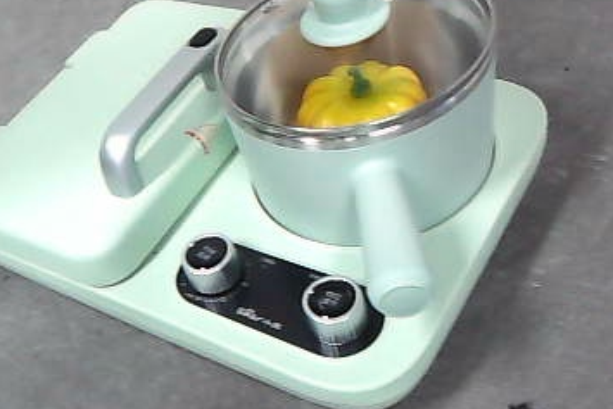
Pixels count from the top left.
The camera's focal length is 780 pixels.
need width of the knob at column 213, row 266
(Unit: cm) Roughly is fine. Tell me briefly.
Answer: I'd put it at 3 cm.
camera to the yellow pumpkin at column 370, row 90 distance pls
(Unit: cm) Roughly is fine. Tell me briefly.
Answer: It's about 47 cm away.
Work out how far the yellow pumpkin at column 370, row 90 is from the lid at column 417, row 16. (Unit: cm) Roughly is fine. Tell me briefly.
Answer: I get 5 cm.
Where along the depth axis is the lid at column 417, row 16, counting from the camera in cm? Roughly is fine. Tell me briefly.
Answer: Approximately 47 cm.
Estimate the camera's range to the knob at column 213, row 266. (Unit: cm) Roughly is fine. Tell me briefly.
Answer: Estimated at 46 cm.
